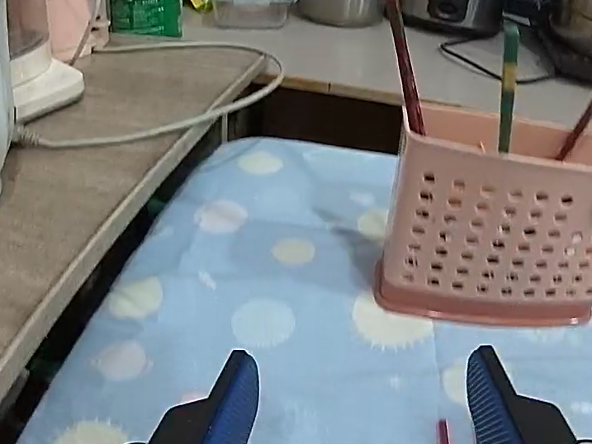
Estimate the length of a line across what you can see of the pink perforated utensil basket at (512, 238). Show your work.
Actual size ≈ 15.7 cm
Edges: (493, 323), (527, 121)
Size in pixels = sqrt((527 - 493)^2 + (323 - 121)^2) = 205 px
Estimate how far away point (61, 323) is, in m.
0.341
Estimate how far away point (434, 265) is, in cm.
36.4
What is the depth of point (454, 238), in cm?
34.3
